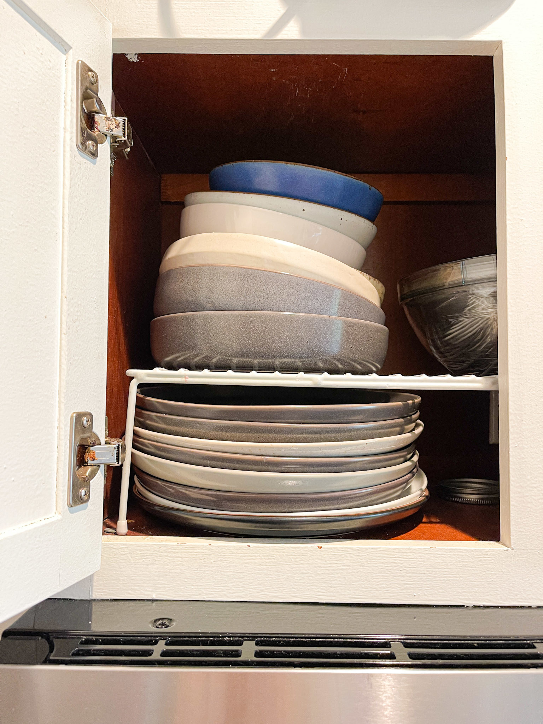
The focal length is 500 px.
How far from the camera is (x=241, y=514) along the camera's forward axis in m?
0.61

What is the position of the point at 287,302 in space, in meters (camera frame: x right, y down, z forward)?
(0.02, -0.08, 0.67)

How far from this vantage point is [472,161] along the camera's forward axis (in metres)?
1.00

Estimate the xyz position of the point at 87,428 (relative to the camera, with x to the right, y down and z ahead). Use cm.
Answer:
(-19, 7, 53)

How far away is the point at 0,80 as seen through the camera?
0.43 metres

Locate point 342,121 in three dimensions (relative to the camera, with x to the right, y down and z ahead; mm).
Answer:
(121, -412, 860)

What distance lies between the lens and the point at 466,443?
1.08 meters

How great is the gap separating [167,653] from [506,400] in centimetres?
47

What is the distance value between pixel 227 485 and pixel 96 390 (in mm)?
194

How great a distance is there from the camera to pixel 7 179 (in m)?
0.44

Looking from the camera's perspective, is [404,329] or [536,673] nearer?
[536,673]

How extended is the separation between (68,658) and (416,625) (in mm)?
378

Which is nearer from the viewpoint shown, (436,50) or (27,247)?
(27,247)

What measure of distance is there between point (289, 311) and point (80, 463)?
319 mm

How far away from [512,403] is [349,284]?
0.26 m

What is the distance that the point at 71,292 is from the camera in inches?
19.9

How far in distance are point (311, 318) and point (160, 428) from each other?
0.81 ft

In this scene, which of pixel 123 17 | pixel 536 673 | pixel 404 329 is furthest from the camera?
pixel 404 329

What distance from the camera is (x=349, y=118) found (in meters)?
0.85

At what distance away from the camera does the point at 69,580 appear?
0.50 metres

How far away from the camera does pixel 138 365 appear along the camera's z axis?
0.92 meters

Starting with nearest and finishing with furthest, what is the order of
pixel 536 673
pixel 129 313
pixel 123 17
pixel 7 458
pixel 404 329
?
pixel 7 458, pixel 536 673, pixel 123 17, pixel 129 313, pixel 404 329

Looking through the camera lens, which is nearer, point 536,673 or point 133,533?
point 536,673
